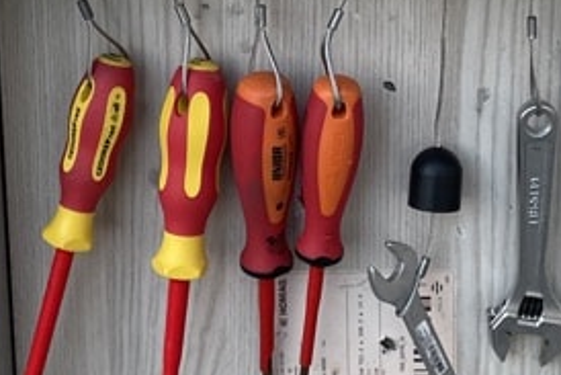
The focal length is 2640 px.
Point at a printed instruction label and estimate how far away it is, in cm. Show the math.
Position in the image: (355, 343)
Opposite edges: (277, 351), (449, 335)
Size in pixels = √((449 - 277)² + (351 - 335)²) = 173 px
True size ≈ 9.6 cm
Depth = focal length × true size / size in pixels = 2640 × 9.6 / 173 = 146.5 cm
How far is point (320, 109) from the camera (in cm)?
138.8
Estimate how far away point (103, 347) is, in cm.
146.6
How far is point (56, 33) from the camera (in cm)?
141.1
